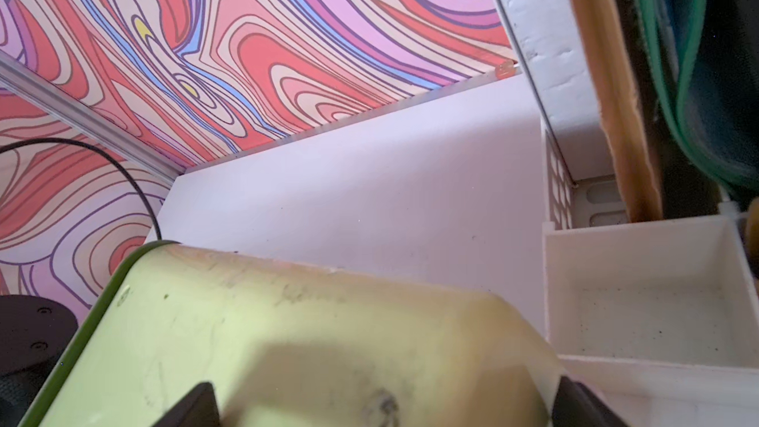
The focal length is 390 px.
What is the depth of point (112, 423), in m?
0.111
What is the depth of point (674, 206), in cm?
20.0
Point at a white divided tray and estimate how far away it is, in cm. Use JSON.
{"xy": [654, 325], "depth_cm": 23.7}
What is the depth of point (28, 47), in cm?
63.5
